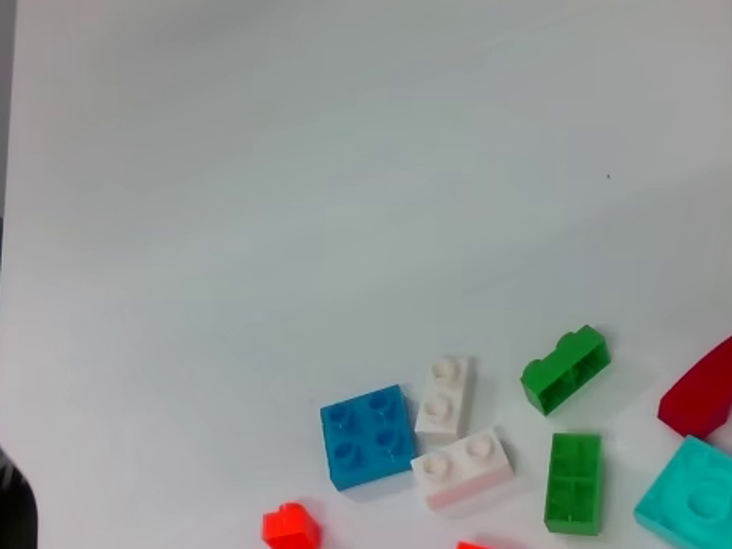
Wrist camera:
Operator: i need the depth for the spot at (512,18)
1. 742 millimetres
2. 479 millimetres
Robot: 2
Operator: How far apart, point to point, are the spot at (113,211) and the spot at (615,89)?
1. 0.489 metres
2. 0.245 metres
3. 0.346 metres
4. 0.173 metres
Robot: 2
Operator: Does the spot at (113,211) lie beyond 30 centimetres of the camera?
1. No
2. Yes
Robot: 2
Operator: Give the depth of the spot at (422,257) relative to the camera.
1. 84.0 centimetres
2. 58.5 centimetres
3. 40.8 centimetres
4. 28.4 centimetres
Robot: 3
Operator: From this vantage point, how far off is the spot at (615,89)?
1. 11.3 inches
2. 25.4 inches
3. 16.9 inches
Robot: 3
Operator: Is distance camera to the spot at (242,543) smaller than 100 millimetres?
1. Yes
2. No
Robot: 2
